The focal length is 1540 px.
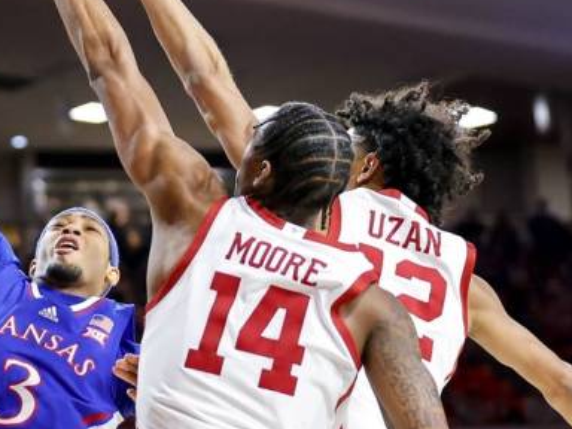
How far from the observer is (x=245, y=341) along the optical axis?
3.11 metres

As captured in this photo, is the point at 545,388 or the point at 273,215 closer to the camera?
the point at 273,215

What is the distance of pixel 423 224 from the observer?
3.90 m

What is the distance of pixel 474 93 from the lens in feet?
60.0

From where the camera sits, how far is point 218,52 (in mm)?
4125

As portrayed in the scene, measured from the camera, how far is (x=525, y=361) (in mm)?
4078

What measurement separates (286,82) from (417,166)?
512 inches

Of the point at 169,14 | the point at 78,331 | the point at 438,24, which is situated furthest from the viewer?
the point at 438,24

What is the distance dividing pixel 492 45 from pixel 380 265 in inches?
480

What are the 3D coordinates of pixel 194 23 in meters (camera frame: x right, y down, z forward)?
(-0.24, -0.51, 4.04)

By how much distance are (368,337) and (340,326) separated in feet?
0.21

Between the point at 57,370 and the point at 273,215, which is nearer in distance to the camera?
the point at 273,215

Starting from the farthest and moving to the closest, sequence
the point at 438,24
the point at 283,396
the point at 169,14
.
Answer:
1. the point at 438,24
2. the point at 169,14
3. the point at 283,396

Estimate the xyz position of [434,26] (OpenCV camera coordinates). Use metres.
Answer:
(1.46, -1.85, 15.06)

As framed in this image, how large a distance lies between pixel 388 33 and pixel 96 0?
11531mm

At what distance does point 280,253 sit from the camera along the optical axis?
3.13 m

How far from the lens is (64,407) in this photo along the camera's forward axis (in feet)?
15.1

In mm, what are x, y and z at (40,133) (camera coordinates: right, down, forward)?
(-3193, -1058, 19981)

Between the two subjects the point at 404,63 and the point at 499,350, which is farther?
the point at 404,63

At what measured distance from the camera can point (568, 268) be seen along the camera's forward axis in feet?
59.0

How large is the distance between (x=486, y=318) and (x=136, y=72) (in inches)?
46.3

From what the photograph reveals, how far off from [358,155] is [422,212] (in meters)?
0.27

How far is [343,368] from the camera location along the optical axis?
3.14 m
